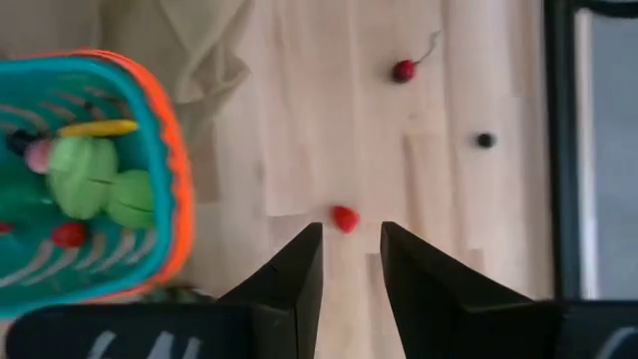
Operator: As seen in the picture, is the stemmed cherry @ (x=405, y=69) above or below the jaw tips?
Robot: above
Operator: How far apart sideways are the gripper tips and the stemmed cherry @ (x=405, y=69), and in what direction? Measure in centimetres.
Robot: 6.2 centimetres to the right
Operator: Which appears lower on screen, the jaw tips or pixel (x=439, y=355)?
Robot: pixel (x=439, y=355)
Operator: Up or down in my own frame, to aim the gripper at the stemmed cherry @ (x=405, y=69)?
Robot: up
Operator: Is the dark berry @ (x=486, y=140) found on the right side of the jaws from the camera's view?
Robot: yes
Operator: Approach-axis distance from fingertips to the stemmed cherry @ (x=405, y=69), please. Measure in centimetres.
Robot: 21.3 centimetres
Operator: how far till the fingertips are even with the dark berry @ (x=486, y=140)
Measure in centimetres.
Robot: 20.2 centimetres
